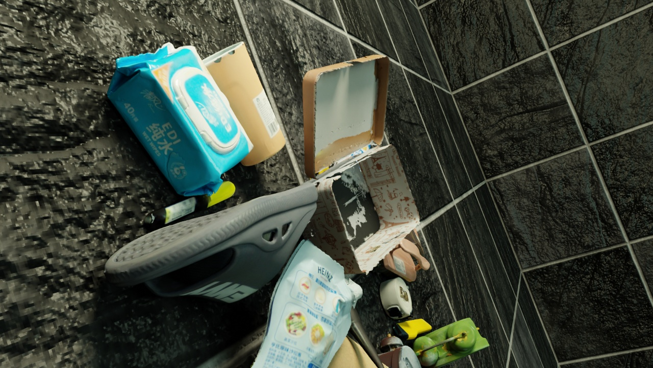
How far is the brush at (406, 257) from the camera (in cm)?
81.1
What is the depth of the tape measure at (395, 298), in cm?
78.2
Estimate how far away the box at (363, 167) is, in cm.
63.0
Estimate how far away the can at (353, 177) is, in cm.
79.5
